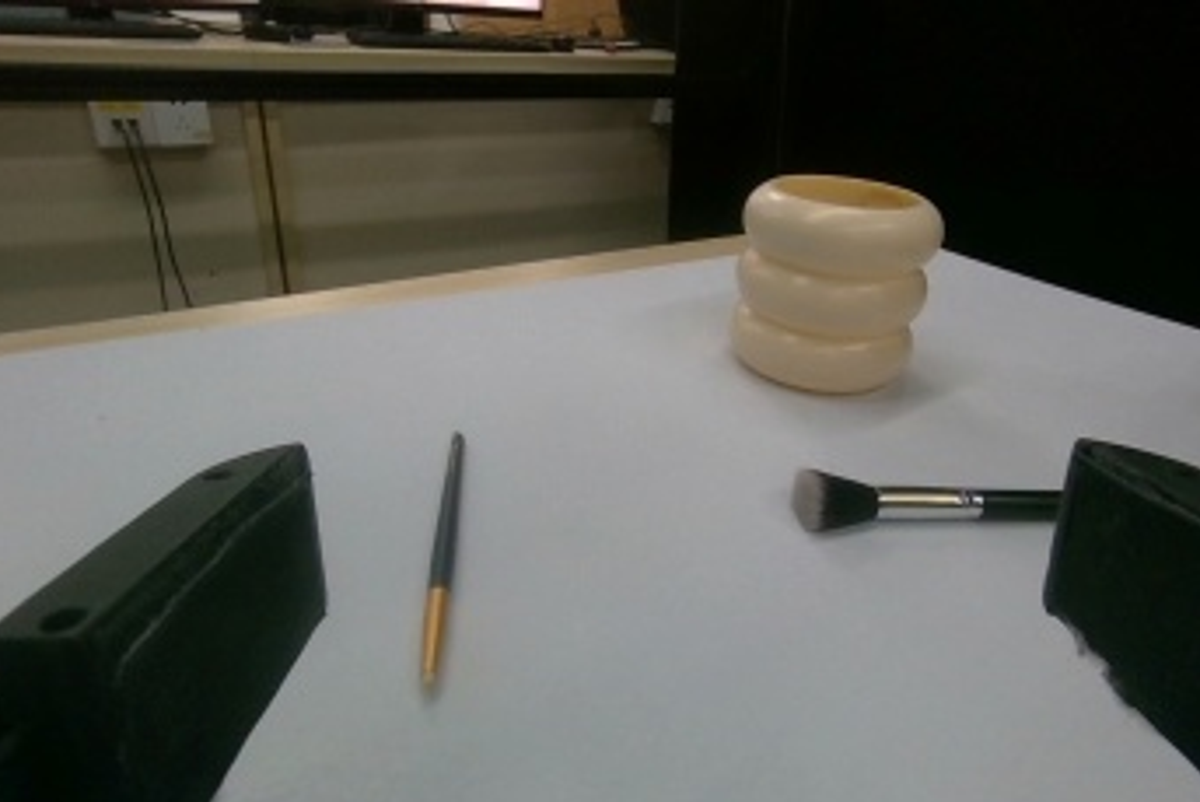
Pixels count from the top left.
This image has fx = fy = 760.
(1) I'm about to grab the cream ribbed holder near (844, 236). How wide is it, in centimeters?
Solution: 9.6 cm, roughly.
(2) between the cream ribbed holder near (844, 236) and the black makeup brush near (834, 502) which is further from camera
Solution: That's the cream ribbed holder.
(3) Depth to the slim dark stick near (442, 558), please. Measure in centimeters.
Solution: The camera is 26.0 cm from the slim dark stick near (442, 558).
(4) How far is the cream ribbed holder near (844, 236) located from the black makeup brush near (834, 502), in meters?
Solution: About 0.140 m.
